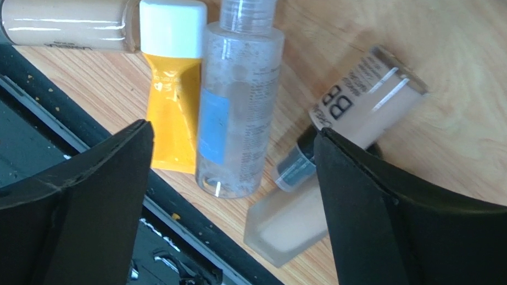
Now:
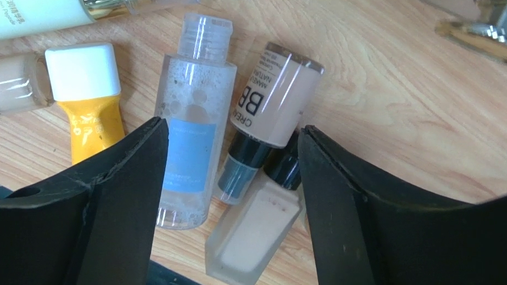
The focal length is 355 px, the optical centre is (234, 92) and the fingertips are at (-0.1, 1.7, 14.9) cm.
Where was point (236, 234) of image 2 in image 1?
[281, 218]
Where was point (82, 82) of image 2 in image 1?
[168, 39]
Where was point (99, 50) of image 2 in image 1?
[192, 11]
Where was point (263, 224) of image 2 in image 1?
[310, 218]
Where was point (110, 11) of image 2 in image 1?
out of view
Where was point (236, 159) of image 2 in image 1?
[301, 151]
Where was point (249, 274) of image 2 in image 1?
[283, 254]
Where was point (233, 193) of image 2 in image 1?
[289, 180]
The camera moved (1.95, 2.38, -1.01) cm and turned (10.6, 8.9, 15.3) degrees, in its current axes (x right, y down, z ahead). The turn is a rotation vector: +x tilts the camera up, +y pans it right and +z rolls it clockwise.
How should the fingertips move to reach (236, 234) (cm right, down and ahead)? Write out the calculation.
Match in image 1: (281, 218)
Lens distortion: small
Corrected for the turn = (281, 218) rotated by (-10.6, -8.9, -15.3) degrees = (270, 283)
Parallax in y = 283 - 234 = 49 px
Pixels from centre = 283 - 92 = 191 px
Depth = (focal length * move down - pixels from centre * move ahead) / parallax = (355 * 2.38 - 191 * (-1.01)) / 49 = (844.9 - (-192.91)) / 49 = 1037.81 / 49 = 21.2 cm
Right of the camera = (x - centre x) * depth / focal length = (236 - 234) * 21.2 / 355 = 0.1 cm
Down from the camera = (y - centre y) * depth / focal length = (234 - 92) * 21.2 / 355 = 8.5 cm
From the fingertips = (right, down, depth) - fingertips = (0.1, 8.5, 21.2) - (-0.1, 1.7, 14.9) = (0.2, 6.8, 6.3) cm
Is that point where the fingertips would close? no
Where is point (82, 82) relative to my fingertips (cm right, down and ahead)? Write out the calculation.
Match in image 1: (168, 39)
Lens distortion: small
Corrected for the turn = (168, 39) rotated by (-10.6, -8.9, -15.3) degrees = (106, 131)
Parallax in y = 131 - 82 = 49 px
Pixels from centre = 131 - 92 = 39 px
Depth = (focal length * move down - pixels from centre * move ahead) / parallax = (355 * 2.38 - 39 * (-1.01)) / 49 = (844.9 - (-39.39)) / 49 = 884.29 / 49 = 18.0 cm
Right of the camera = (x - centre x) * depth / focal length = (82 - 234) * 18.0 / 355 = -7.7 cm
Down from the camera = (y - centre y) * depth / focal length = (82 - 92) * 18.0 / 355 = -0.5 cm
From the fingertips = (right, down, depth) - fingertips = (-7.7, -0.5, 18.0) - (-0.1, 1.7, 14.9) = (-7.6, -2.2, 3.1) cm
Is that point where the fingertips would close? no
